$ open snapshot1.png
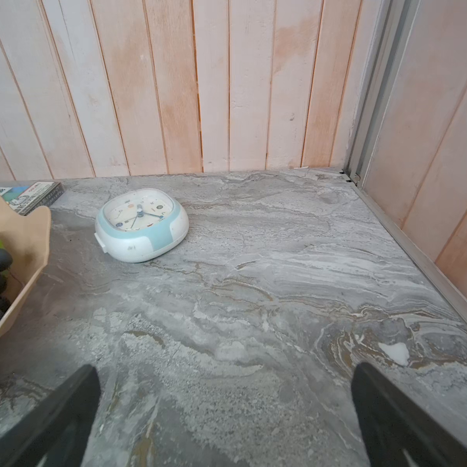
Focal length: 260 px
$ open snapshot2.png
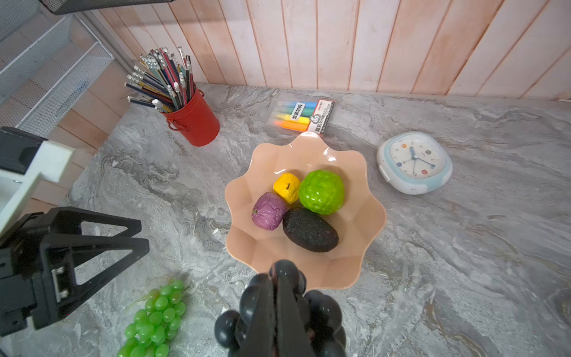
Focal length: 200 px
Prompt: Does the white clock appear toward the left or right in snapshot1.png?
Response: Left

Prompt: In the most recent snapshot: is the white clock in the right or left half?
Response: Right

